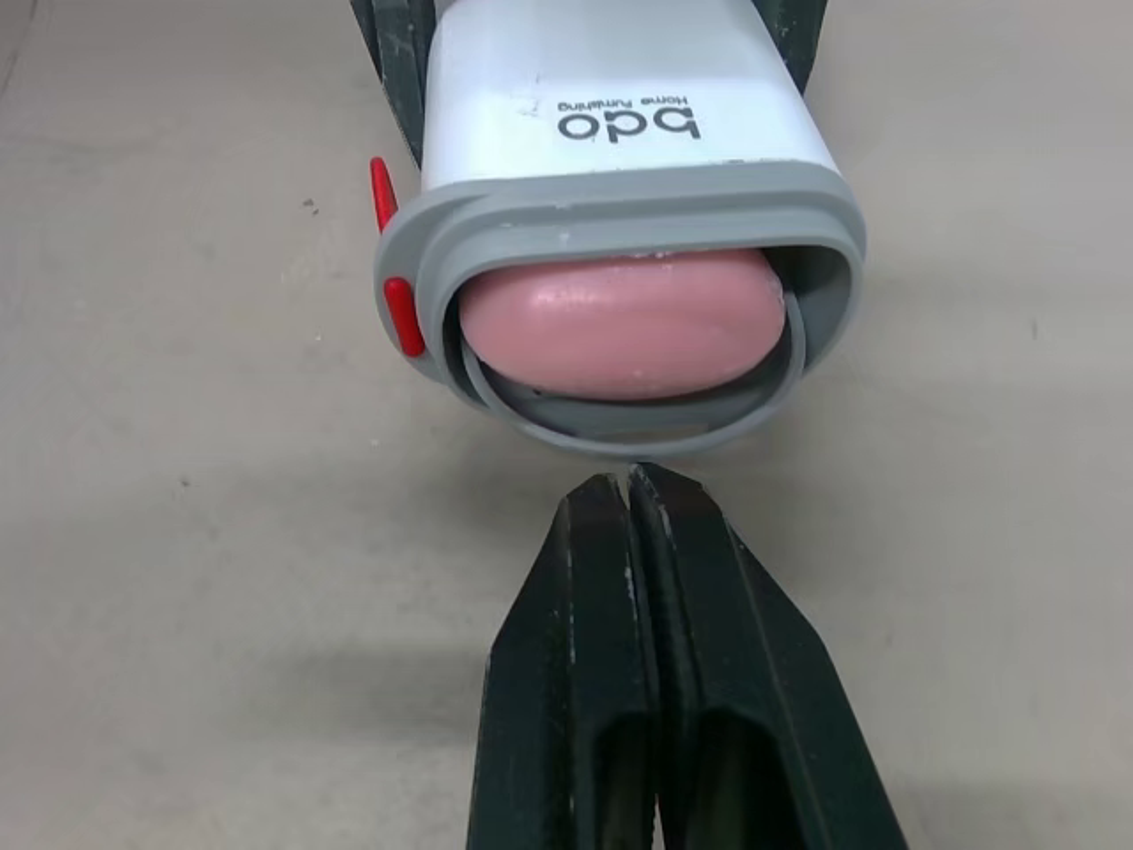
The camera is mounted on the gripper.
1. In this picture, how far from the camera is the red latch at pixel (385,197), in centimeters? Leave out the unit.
13.0
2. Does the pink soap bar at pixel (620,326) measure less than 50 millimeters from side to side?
Yes.
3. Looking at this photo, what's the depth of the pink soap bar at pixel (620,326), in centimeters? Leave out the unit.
9.5
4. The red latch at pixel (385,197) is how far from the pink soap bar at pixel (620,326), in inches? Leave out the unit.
2.4
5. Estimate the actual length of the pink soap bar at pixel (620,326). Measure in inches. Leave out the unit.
1.8
